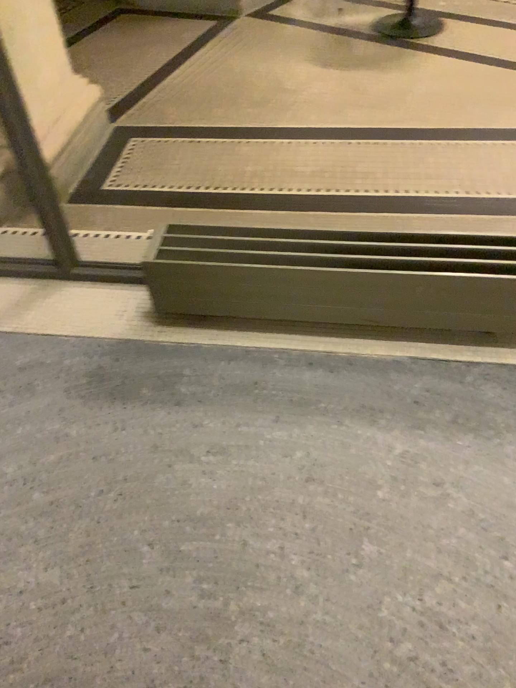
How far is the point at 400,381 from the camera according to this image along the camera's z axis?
5.48 ft

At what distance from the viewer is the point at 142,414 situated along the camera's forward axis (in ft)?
5.38

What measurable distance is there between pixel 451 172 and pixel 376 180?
13.0 inches

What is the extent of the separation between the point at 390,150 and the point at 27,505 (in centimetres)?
212

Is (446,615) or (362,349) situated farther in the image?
(362,349)

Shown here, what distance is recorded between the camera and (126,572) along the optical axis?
1.33 metres

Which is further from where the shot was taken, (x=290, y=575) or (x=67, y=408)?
(x=67, y=408)

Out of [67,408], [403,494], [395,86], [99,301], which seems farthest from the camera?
[395,86]

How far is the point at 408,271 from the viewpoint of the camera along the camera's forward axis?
160cm

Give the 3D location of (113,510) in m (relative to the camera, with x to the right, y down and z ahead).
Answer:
(-0.36, 0.44, 1.43)

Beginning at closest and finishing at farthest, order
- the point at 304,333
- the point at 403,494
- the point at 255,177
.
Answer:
the point at 403,494
the point at 304,333
the point at 255,177

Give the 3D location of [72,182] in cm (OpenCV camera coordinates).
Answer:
(-84, -70, 258)

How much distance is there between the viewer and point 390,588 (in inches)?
50.0

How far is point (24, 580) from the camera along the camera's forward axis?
1.33 meters

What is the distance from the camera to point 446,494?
55.7 inches

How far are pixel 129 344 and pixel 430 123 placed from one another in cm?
190

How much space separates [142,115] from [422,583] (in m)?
2.68

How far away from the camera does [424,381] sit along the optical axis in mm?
1663

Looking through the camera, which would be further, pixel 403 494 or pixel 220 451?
pixel 220 451

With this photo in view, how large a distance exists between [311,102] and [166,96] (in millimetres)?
820

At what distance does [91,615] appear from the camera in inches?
49.7

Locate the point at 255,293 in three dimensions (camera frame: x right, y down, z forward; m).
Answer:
(0.00, -0.13, 1.70)

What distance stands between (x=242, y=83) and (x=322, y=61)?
529 mm
